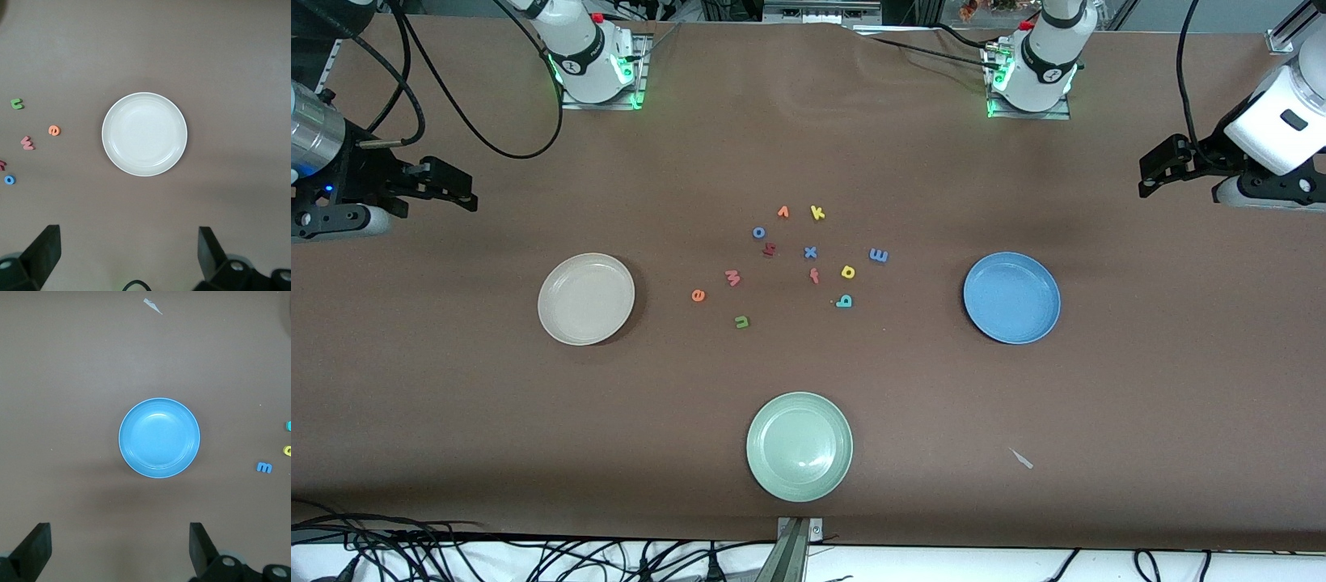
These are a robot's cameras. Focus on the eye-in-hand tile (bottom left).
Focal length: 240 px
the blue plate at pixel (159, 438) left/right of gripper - right
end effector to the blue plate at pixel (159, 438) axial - 42.8 cm
